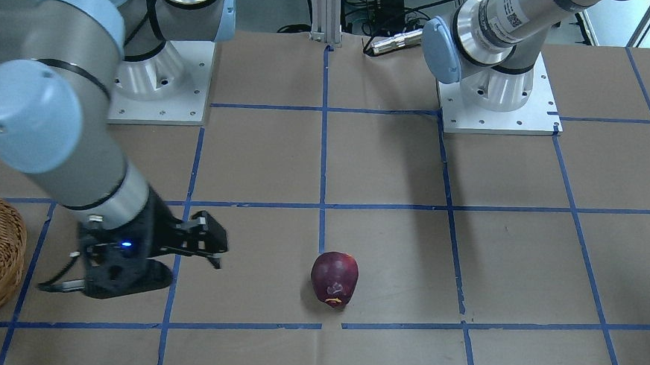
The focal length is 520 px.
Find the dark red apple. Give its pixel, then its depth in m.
(333, 274), 0.828 m
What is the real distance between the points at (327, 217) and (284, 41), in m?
0.49
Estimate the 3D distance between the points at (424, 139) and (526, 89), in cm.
24.9
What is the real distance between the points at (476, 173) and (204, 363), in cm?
61.6
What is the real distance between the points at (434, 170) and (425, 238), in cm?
16.0
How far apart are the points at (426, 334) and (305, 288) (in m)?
0.22
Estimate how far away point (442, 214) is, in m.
0.98
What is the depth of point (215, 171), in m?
1.00
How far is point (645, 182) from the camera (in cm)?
103.7
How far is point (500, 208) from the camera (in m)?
0.99
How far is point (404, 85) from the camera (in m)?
1.14
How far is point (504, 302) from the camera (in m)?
0.89
